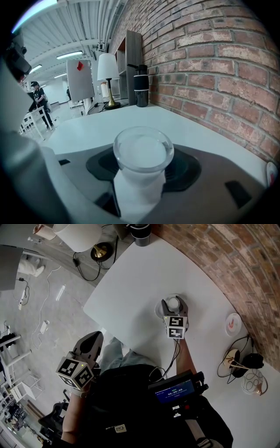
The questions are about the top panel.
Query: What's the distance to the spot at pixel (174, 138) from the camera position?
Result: Roughly 176 millimetres from the viewpoint.
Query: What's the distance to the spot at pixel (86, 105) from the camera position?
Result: Roughly 1385 millimetres from the viewpoint.
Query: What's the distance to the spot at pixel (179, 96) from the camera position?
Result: Roughly 282 millimetres from the viewpoint.
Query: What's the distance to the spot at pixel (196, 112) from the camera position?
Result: Roughly 229 millimetres from the viewpoint.
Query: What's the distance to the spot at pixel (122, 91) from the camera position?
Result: Roughly 695 millimetres from the viewpoint.
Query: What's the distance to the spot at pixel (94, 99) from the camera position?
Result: Roughly 800 millimetres from the viewpoint.
